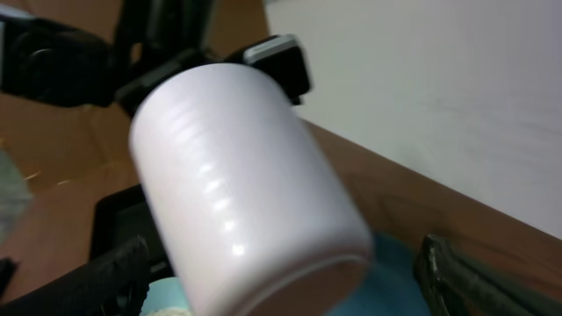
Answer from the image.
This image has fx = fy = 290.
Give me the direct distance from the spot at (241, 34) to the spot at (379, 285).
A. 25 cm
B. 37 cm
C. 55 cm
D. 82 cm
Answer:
D.
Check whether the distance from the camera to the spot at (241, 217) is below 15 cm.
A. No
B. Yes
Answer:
B.
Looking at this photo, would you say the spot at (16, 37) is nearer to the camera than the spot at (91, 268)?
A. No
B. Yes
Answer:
A.
